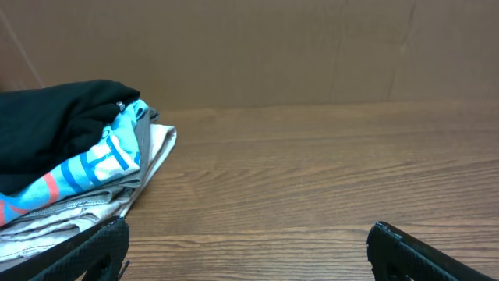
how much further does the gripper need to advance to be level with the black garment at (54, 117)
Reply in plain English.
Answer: The remaining forward travel before the fingers are even with the black garment at (54, 117) is 19.8 centimeters.
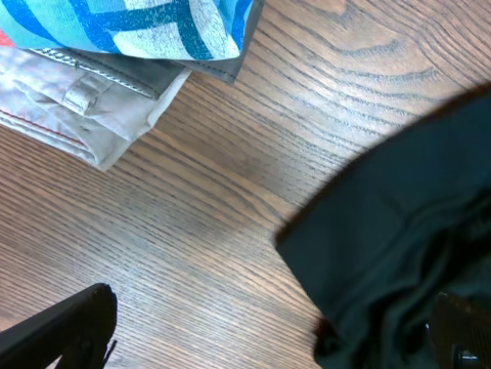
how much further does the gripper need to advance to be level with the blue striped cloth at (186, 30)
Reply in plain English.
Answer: The remaining forward travel before the fingers are even with the blue striped cloth at (186, 30) is 5.7 centimeters.
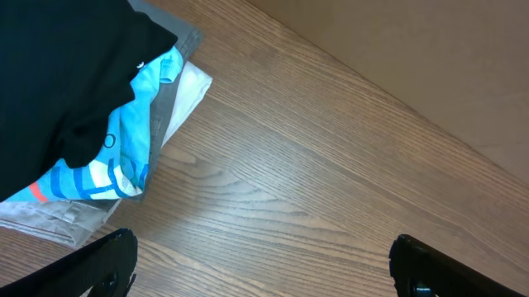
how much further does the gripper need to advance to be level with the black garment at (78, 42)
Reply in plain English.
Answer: The remaining forward travel before the fingers are even with the black garment at (78, 42) is 16.7 centimeters.
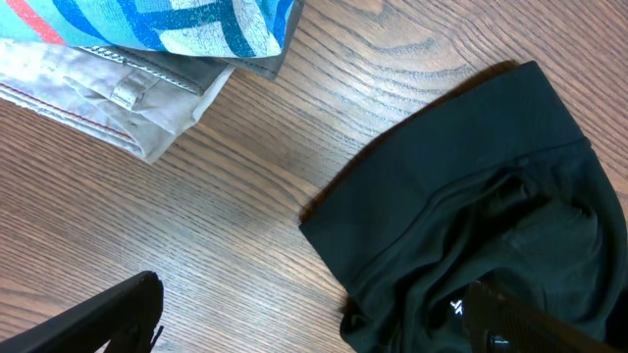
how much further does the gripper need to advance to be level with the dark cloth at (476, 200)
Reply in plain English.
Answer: The remaining forward travel before the fingers are even with the dark cloth at (476, 200) is 11.7 centimeters.
